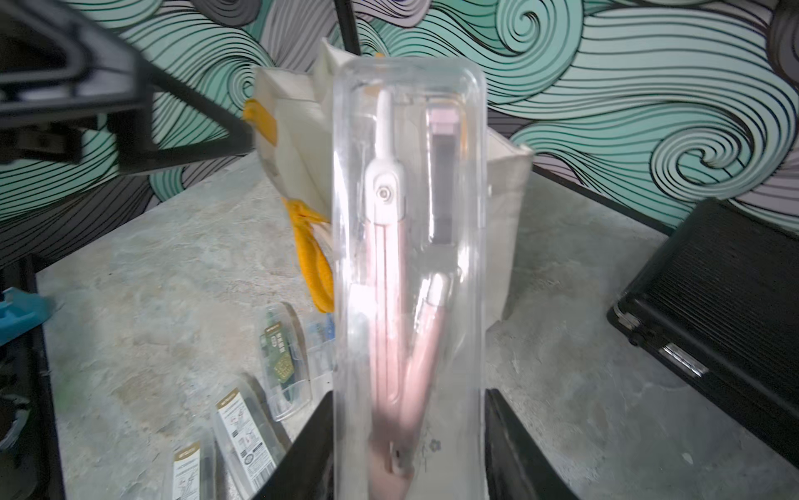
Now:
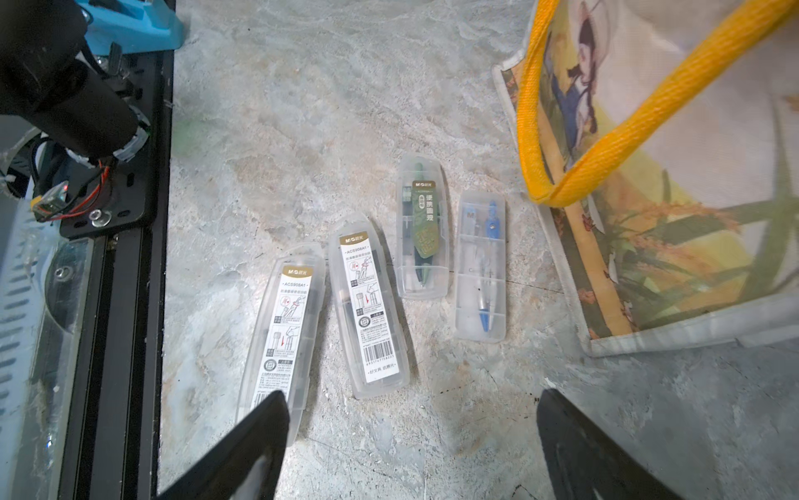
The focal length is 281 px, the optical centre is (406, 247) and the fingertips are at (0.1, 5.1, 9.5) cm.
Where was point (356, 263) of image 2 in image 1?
[233, 417]
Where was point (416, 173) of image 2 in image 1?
[268, 320]
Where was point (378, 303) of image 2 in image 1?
[257, 438]
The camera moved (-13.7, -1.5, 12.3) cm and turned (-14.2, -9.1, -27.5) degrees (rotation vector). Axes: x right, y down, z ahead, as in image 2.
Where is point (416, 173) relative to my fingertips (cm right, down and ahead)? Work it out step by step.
In image 1: (268, 320)
Lens distortion: small
Corrected for the turn = (268, 320) rotated by (14.2, 9.1, 27.5) degrees = (318, 193)
Disparity in x = 318 - 416 = -98 px
Pixels from centre = 318 - 406 = -88 px
Depth = (focal length * move right - pixels from centre * move ahead) / disparity = (281 * (-13.7) - (-88) * 12.3) / (-98) = (-3849.7 - (-1082.4)) / (-98) = -2767.3 / (-98) = 28.2 cm
Right of the camera: about 1.0 cm
Down from the camera: about -7.0 cm
From the fingertips = (right, down, depth) - fingertips = (1.0, -7.0, 28.2) - (0.1, 5.1, 9.5) = (0.9, -12.1, 18.7) cm
Is that point where the fingertips would close? no
